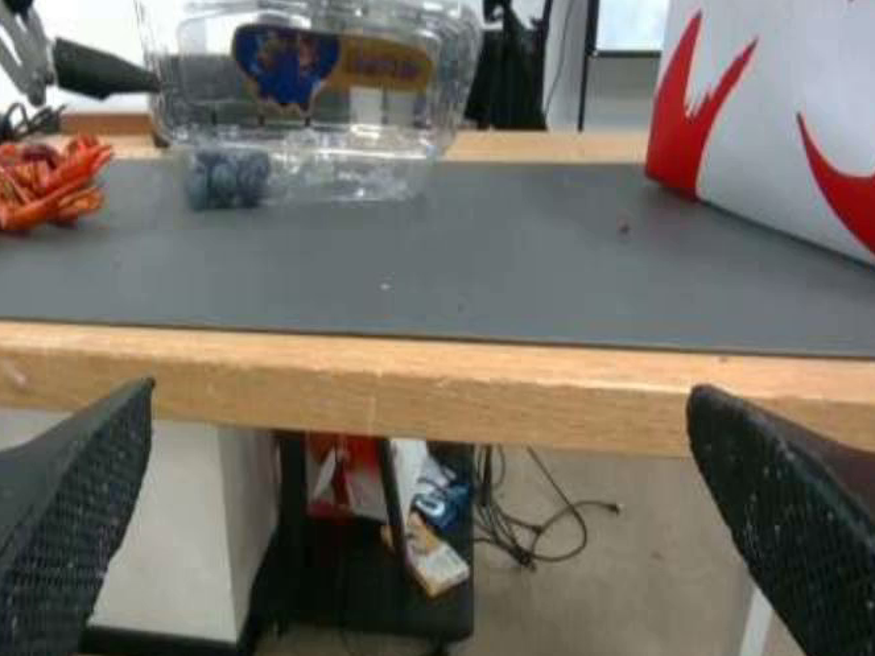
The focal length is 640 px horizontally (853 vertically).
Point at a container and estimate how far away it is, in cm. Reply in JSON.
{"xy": [308, 91], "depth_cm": 42.7}
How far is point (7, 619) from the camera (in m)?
0.074
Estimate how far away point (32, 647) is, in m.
0.079
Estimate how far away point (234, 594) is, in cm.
118.1
